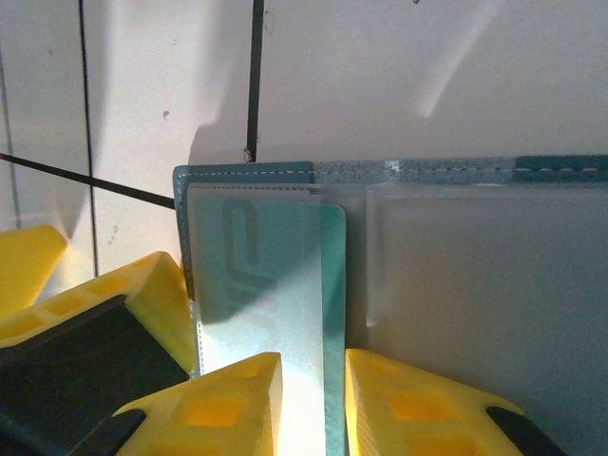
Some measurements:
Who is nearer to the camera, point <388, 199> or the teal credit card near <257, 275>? point <388, 199>
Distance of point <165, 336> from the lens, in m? 0.107 m
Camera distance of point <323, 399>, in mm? 101 mm
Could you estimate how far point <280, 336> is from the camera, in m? 0.107 m
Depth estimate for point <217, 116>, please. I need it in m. 0.115 m
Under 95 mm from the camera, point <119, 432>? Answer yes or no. yes
